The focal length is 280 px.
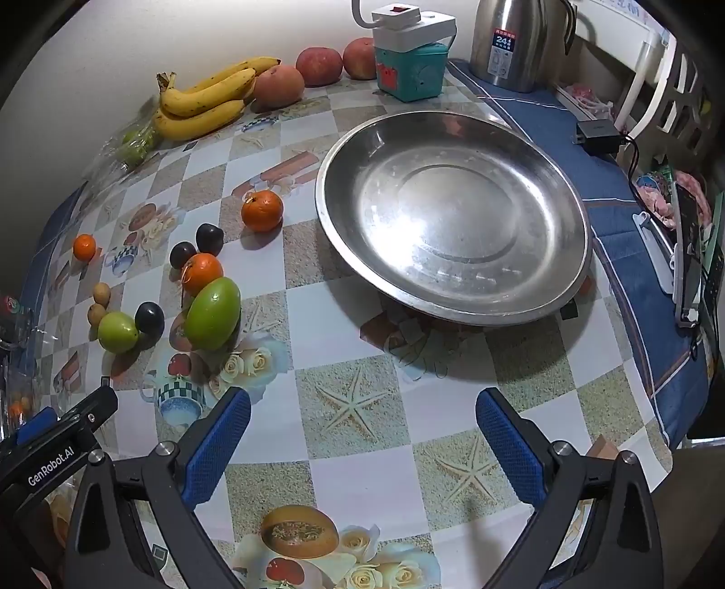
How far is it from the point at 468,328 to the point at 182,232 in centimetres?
28.0

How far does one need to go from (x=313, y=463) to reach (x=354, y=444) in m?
0.030

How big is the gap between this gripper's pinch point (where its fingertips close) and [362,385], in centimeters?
4.7

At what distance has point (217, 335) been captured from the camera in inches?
6.72

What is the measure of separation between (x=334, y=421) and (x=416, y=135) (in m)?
0.271

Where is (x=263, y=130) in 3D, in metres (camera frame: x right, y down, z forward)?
(-0.123, -0.229, 0.282)

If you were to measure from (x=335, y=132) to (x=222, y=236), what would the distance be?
0.171 m

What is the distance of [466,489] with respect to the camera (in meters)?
0.141

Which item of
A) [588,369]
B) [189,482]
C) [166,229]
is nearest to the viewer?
[189,482]

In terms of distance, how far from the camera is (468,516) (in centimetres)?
13.3

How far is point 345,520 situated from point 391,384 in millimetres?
97

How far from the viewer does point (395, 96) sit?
291 millimetres

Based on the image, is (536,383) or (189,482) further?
(536,383)

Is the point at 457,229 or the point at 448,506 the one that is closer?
the point at 448,506

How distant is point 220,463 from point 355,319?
0.434ft

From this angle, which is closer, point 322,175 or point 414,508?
point 414,508

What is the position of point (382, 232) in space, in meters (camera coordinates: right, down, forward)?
(0.017, -0.063, 0.214)

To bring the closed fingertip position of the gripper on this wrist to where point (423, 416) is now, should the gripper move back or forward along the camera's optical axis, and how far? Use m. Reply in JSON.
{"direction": "forward", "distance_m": 0.035}

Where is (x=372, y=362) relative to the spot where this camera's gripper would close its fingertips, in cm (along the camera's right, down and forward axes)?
(0.6, -0.3, 5.1)

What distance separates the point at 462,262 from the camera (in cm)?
20.1

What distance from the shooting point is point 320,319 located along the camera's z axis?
0.193m

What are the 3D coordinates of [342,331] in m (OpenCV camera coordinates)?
(-0.013, 0.014, 0.189)

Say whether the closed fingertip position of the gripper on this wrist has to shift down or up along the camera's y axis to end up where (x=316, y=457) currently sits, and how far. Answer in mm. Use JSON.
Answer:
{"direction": "down", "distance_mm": 57}

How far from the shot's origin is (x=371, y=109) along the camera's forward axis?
282 millimetres

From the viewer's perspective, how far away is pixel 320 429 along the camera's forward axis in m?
0.166

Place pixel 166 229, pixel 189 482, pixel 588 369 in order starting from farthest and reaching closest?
pixel 166 229 > pixel 588 369 > pixel 189 482

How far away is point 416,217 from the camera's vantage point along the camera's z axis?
21.8 centimetres
